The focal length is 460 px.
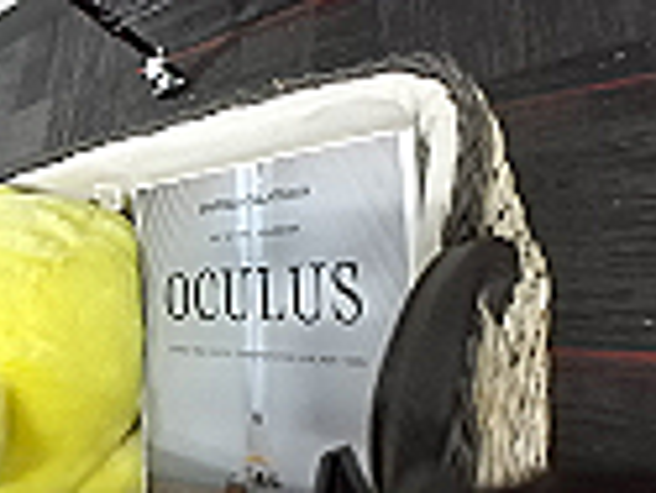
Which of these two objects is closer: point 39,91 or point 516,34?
point 516,34

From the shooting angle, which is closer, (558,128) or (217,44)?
(558,128)

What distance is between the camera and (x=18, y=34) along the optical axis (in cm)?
144.2

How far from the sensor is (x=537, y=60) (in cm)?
63.5

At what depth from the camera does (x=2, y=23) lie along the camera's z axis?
140.1 cm

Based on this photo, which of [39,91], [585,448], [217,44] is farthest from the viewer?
[39,91]

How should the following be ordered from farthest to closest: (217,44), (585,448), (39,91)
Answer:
1. (39,91)
2. (217,44)
3. (585,448)

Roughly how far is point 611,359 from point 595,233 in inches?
5.62

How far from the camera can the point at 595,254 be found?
55.6 cm

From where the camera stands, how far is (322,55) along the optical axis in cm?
81.6

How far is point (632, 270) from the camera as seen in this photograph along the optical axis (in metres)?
0.54

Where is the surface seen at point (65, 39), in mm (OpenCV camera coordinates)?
(-777, -615, 1292)

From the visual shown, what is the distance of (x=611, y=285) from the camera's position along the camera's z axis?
1.777 ft

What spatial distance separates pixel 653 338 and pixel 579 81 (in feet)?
1.05

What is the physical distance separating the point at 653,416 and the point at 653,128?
12.51 inches

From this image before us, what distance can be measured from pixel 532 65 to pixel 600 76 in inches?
3.22

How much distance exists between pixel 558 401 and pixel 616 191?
0.25m

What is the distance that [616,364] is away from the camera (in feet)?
1.72

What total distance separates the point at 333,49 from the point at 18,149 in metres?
1.07

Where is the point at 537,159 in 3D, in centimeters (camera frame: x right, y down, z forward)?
(26.5, -11.0, 60.8)

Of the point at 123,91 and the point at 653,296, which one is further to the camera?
the point at 123,91

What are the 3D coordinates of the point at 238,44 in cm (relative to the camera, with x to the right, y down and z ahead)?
(-18.4, -41.4, 92.8)

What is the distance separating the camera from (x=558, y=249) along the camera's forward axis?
57.5 cm
